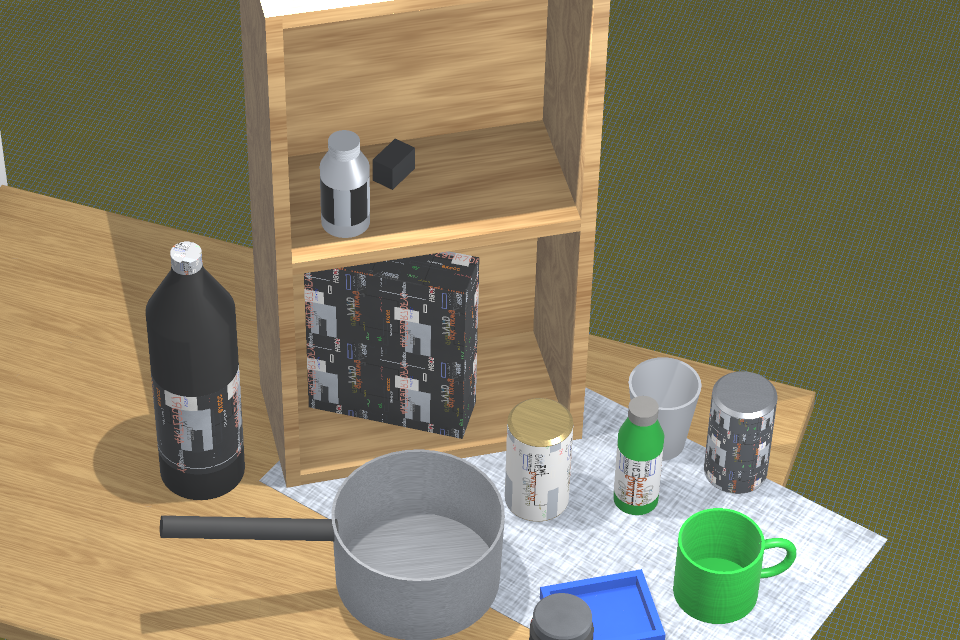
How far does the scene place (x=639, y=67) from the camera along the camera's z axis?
4373 mm

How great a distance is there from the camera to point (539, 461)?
2.839 meters

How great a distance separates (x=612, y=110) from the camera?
14.111 ft

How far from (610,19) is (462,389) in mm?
1648

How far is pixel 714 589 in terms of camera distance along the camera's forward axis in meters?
2.782

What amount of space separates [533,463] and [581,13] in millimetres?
479

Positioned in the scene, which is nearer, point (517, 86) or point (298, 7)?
point (298, 7)

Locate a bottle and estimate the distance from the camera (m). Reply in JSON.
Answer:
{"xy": [195, 379], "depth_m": 2.795}

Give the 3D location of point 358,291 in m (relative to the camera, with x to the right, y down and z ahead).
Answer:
(-0.122, -0.029, 2.852)

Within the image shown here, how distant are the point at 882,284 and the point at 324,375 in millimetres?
1322

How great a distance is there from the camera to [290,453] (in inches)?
114.16

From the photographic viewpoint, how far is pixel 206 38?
4.403m

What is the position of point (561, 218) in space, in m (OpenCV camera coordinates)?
(0.079, -0.099, 2.763)

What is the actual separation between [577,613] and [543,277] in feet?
1.462

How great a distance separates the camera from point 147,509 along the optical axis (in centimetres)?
291.3

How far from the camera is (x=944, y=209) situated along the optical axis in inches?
163.76

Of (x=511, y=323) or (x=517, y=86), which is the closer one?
(x=517, y=86)

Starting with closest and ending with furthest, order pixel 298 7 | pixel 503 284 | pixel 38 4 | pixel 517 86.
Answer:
pixel 298 7 < pixel 517 86 < pixel 503 284 < pixel 38 4
